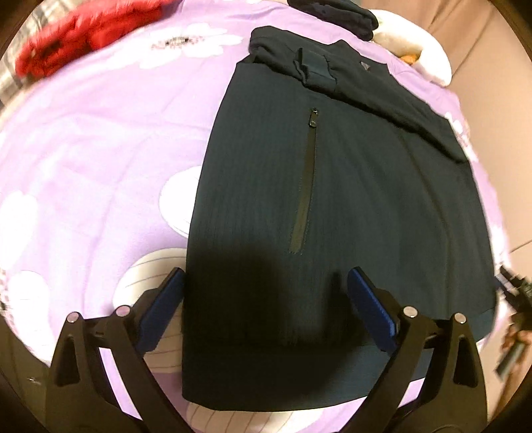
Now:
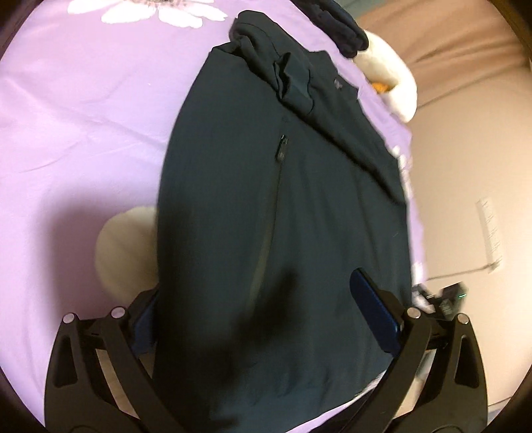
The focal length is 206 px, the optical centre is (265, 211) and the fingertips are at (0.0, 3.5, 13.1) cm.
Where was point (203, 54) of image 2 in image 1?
[231, 68]
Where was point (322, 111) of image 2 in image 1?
[347, 85]
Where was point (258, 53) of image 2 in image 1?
[275, 56]
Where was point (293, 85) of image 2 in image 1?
[311, 71]
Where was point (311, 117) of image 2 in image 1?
[338, 92]
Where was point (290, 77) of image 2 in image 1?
[307, 66]
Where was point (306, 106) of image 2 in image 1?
[329, 84]
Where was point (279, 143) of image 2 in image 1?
[310, 116]
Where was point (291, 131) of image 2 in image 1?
[321, 106]
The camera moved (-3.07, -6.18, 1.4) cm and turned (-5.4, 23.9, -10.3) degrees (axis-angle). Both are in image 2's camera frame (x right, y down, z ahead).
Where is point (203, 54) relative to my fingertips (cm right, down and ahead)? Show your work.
In image 1: (231, 68)
Lens distortion: significant, but it mostly cancels in the depth
Without the rotation = (231, 68) rotated by (5.4, -23.9, 10.3) degrees = (160, -2)
Disparity in y = -2 - 54 = -56 px
Pixels from centre = -2 - 211 = -213 px
Depth = (focal length * move down - pixels from centre * move ahead) / disparity = (206 * (-6.18) - (-213) * 1.4) / (-56) = (-1273.08 - (-298.2)) / (-56) = -974.88 / (-56) = 17.4 cm
Right of the camera ~ -7.0 cm
Down from the camera ~ -17.9 cm
From the fingertips = (right, down, depth) - fingertips = (-7.0, -17.9, 17.4) - (0.0, 3.5, 13.1) = (-7.0, -21.4, 4.3) cm
Is that point where the fingertips would close? no
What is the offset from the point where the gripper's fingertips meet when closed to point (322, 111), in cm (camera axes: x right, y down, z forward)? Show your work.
In image 1: (347, 85)
Lens distortion: too large to triangulate
Estimated depth ~ 26.7 cm
Right of the camera ~ 8.2 cm
Down from the camera ~ -14.7 cm
From the fingertips = (right, down, depth) - fingertips = (8.2, -14.7, 26.7) - (0.0, 3.5, 13.1) = (8.2, -18.2, 13.6) cm
Is that point where the fingertips would close? no
